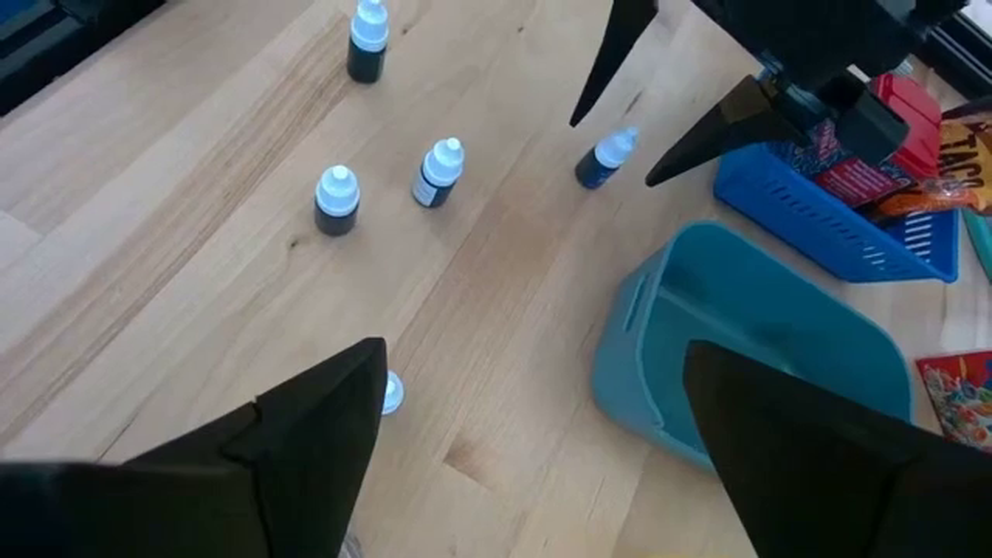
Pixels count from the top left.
<question>Which sideways nudge to the small bottle seen at (608, 155) is the risky one with the brown packet seen at (958, 188) nearby, right or left from the camera's view?</question>
<answer>Right.</answer>
<question>Would a coin placed midway between the brown packet seen at (958, 188) and the small bottle seen at (608, 155) be on the right of the small bottle seen at (608, 155) in the photo?</question>
<answer>Yes.</answer>
